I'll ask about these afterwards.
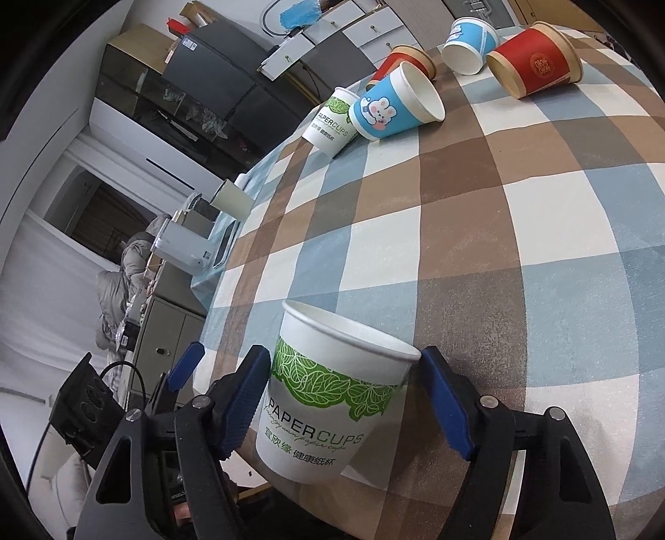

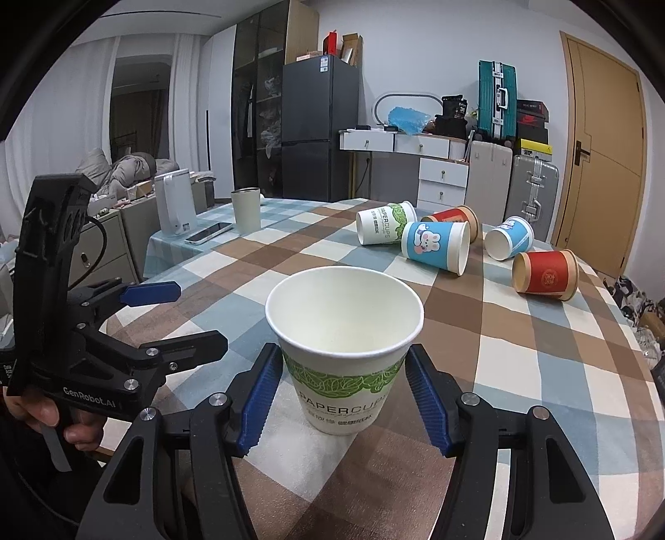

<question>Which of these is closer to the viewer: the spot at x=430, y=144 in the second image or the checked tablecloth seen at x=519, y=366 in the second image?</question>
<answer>the checked tablecloth seen at x=519, y=366 in the second image</answer>
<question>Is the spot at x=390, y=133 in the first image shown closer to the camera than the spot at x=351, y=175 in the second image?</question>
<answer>yes</answer>
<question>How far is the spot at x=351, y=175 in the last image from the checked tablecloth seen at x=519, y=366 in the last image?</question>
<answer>around 2.29 m</answer>
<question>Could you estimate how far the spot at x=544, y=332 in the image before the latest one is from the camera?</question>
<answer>around 0.09 m</answer>
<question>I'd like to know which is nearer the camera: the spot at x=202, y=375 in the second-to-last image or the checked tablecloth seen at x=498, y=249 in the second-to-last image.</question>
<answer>the checked tablecloth seen at x=498, y=249 in the second-to-last image</answer>
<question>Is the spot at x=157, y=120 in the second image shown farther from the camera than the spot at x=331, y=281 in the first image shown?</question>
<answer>yes</answer>
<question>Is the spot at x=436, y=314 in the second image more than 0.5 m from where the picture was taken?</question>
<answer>no</answer>
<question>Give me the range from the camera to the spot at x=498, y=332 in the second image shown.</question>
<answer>around 0.22 m</answer>
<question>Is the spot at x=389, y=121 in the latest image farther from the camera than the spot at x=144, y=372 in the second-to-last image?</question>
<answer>yes</answer>
